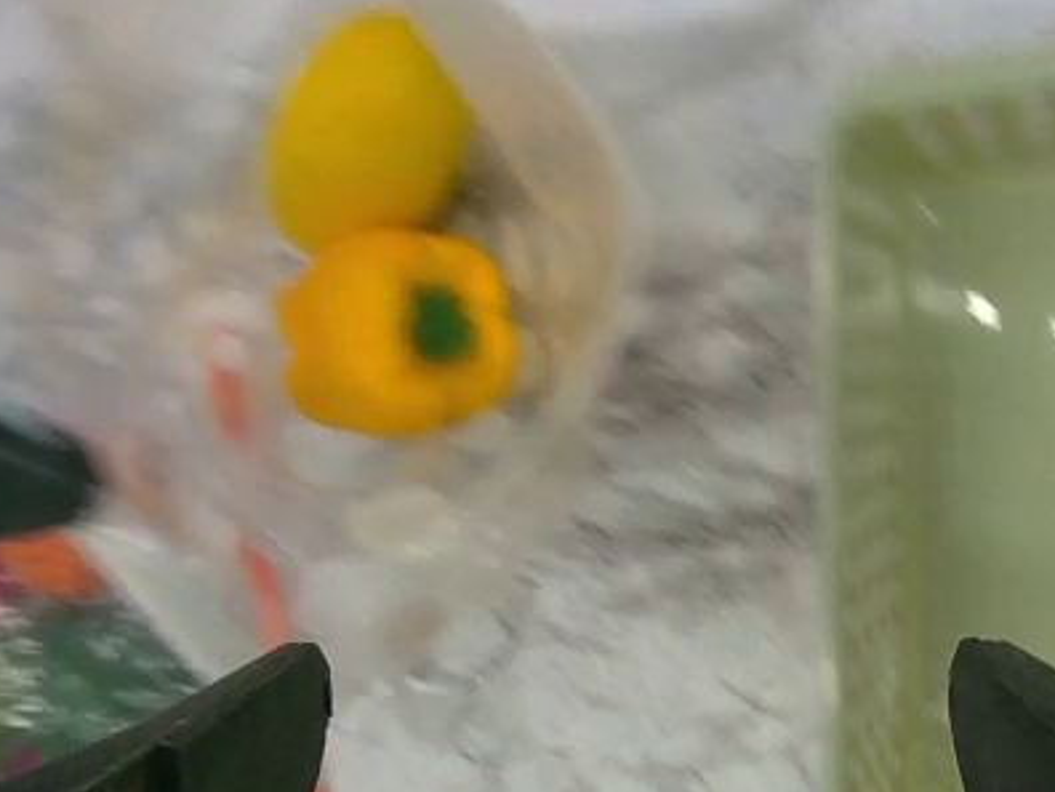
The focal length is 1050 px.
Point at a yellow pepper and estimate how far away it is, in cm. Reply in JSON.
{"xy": [400, 332], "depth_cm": 34.6}
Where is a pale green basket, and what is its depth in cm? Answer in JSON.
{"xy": [968, 172], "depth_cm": 32.3}
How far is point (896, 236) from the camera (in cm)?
33.0
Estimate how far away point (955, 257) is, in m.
0.34
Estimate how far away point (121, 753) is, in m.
0.10
